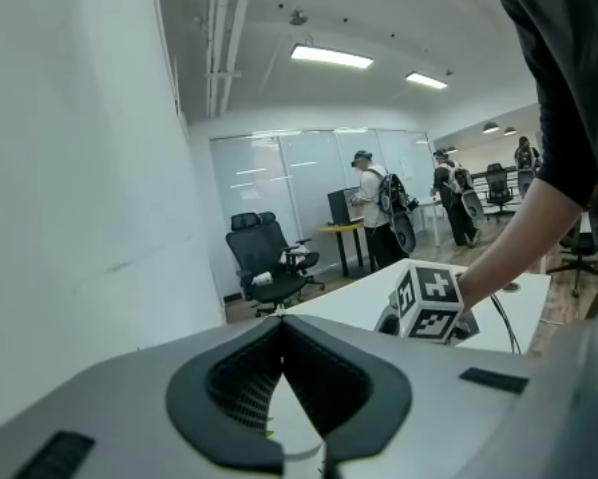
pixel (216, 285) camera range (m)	2.15
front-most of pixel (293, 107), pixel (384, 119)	pixel (293, 107)
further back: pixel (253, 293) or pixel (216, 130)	pixel (216, 130)
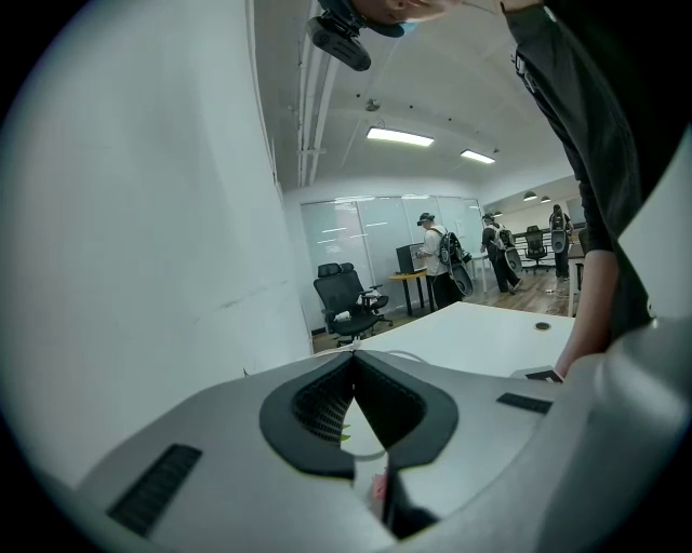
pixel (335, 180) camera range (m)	2.94
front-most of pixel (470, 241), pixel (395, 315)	pixel (395, 315)
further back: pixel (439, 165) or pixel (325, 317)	pixel (439, 165)
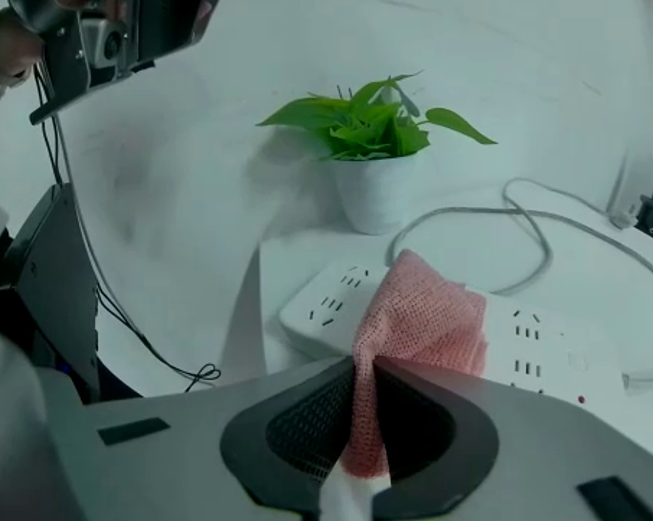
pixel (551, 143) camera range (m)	0.36
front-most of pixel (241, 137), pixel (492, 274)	pixel (492, 274)
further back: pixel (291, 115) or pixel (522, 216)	pixel (522, 216)
